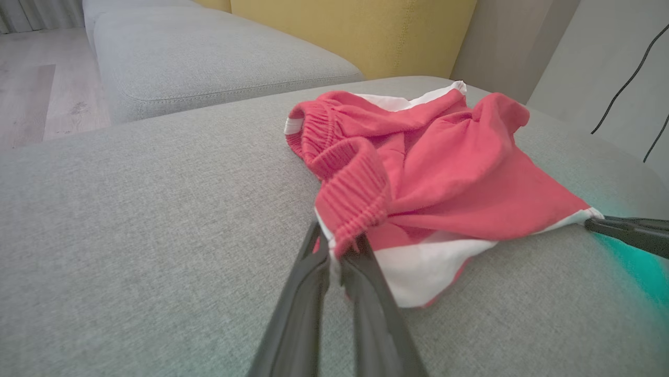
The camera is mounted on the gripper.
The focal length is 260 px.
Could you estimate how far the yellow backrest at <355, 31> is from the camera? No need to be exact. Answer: 699 mm
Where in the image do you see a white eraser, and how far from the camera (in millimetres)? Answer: No white eraser visible
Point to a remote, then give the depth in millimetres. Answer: Can't see any remote
